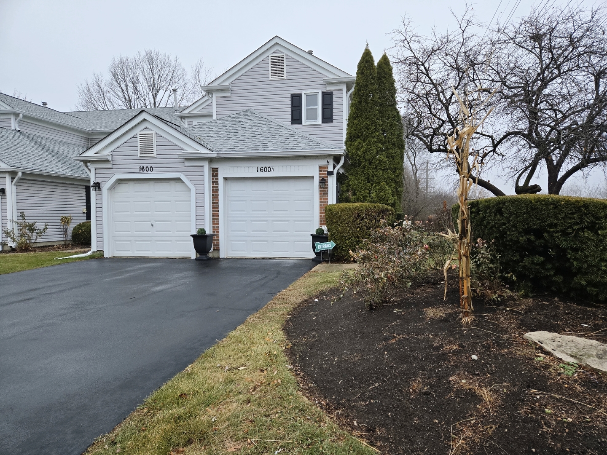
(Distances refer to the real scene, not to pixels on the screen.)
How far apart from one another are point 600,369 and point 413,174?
2622cm

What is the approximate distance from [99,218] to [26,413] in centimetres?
1023

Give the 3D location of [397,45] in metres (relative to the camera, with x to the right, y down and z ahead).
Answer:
(3.56, -6.93, 13.70)

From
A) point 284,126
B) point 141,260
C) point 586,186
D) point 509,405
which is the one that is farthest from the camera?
point 586,186

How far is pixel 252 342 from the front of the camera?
12.7ft

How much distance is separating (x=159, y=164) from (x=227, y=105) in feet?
13.8

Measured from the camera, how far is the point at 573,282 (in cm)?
340

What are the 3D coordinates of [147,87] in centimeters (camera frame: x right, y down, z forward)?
(-1352, -1217, 3128)

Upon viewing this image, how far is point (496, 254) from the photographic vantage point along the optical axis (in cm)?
390

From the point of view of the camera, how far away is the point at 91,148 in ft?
36.3

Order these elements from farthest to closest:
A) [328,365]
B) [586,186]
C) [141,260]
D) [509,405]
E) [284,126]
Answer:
1. [586,186]
2. [284,126]
3. [141,260]
4. [328,365]
5. [509,405]

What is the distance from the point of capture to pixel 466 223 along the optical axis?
3.24m

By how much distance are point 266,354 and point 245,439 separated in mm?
1285

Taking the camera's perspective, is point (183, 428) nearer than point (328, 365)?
Yes

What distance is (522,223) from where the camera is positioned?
3686 mm

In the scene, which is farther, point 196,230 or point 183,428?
point 196,230

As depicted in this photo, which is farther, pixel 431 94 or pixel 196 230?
pixel 431 94

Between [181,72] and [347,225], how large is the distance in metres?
28.7

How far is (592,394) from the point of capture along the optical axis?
85.2 inches

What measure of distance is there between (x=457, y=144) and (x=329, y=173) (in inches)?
294

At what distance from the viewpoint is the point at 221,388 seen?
2854 mm

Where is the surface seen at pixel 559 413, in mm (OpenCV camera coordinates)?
(1464, 1060, 2057)

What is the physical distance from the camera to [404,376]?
2.63 meters
